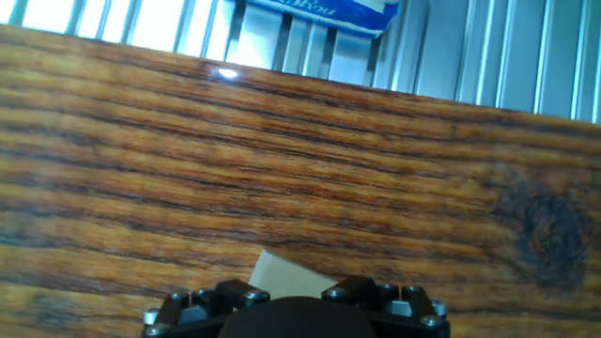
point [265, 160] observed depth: 34 centimeters
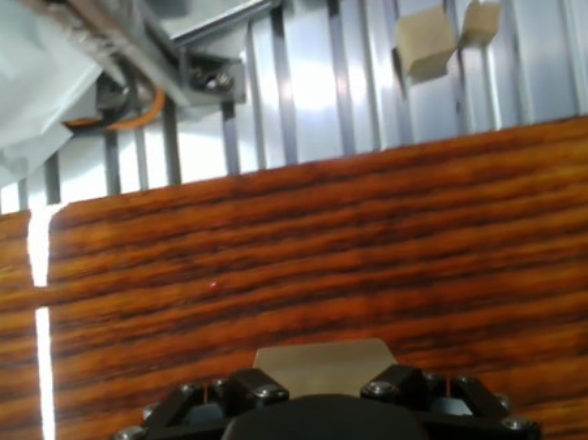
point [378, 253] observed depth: 39 centimeters
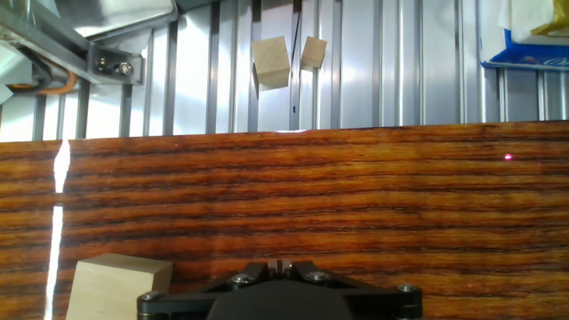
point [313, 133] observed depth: 38 centimeters
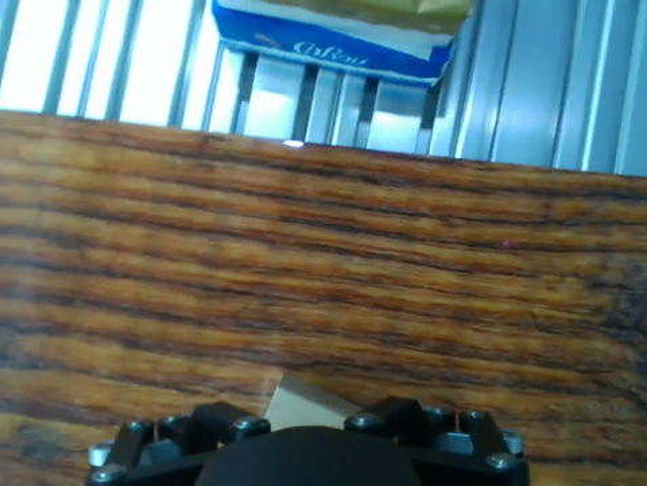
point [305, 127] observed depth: 39 centimeters
